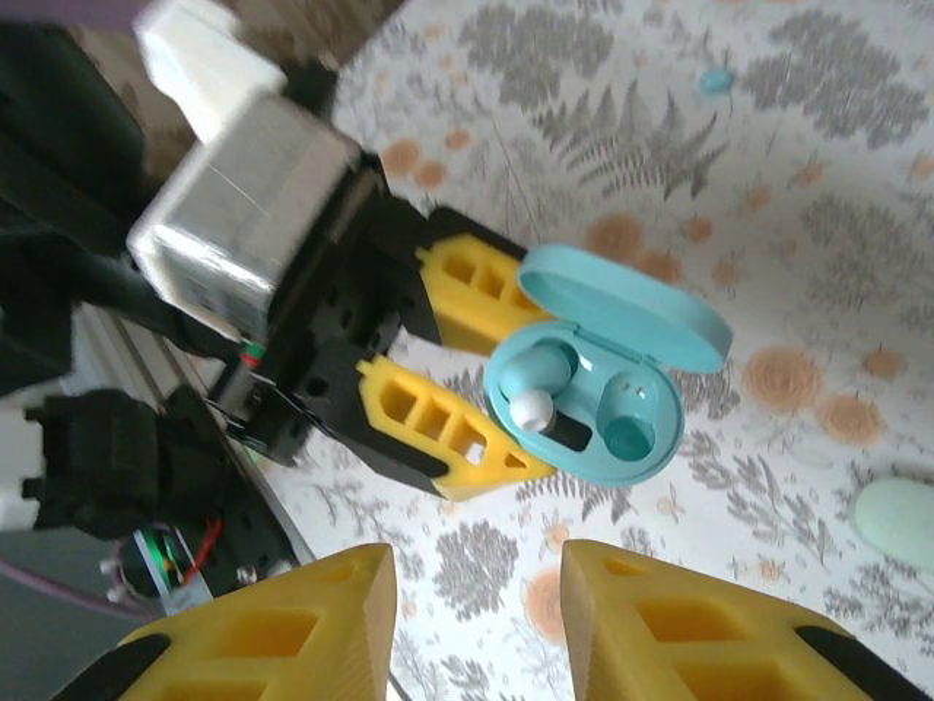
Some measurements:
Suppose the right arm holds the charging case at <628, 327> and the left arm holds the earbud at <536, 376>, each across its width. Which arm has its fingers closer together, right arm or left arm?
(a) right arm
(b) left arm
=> (b) left arm
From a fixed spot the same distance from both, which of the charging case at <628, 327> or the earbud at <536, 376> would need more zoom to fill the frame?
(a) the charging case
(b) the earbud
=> (b) the earbud
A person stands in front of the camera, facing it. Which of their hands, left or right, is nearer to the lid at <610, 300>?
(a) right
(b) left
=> (b) left
